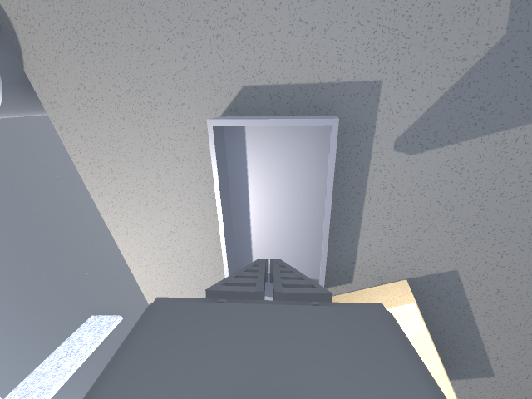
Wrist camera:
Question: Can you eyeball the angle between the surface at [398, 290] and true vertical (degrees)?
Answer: About 0 degrees

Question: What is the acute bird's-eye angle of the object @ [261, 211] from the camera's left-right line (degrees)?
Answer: About 88 degrees

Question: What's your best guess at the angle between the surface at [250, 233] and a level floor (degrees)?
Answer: About 0 degrees

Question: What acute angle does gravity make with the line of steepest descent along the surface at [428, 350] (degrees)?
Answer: About 90 degrees

